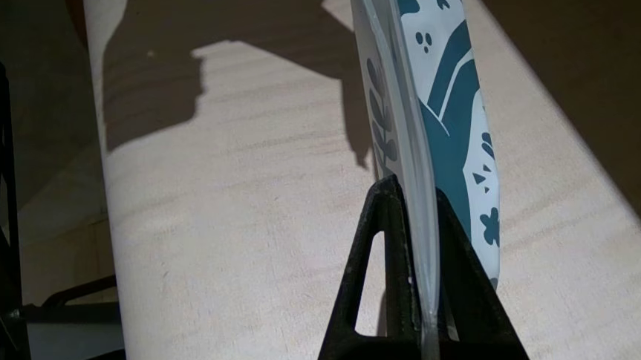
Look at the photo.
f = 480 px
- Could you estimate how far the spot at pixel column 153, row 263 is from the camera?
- ~20.2 centimeters.
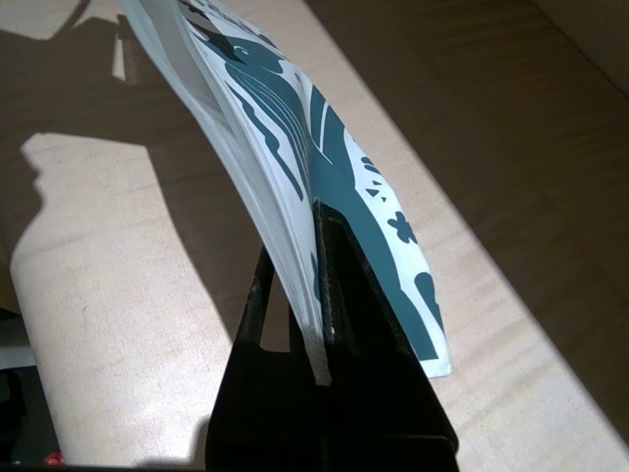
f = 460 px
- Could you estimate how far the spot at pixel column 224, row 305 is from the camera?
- ~20.1 centimeters.
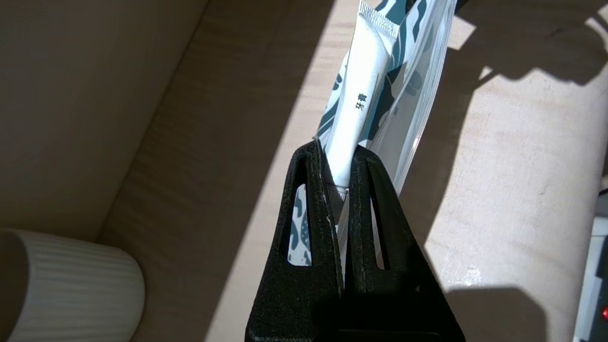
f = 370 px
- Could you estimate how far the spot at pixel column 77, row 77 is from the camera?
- ~30.8 centimeters.
